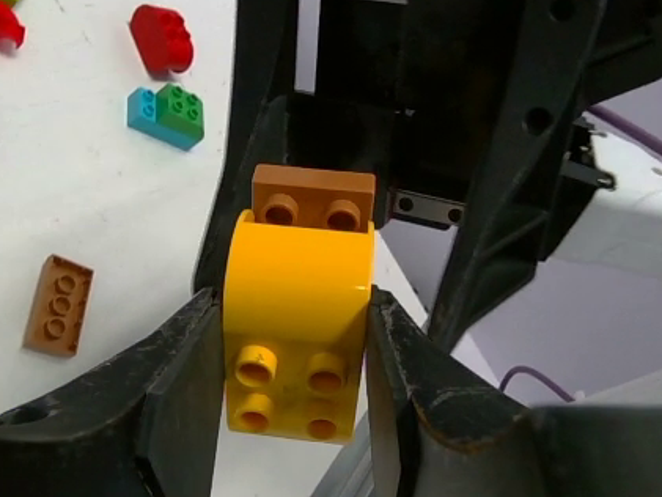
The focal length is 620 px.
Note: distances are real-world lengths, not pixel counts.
- Straight-line distance, point (41, 43) to point (279, 153)?
- 37.2 centimetres.
- Is it more than 60 centimetres from the camera to point (47, 63)? Return a boolean.
- False
- What's the z-distance of point (104, 145) from the camera?
- 49.4 centimetres.
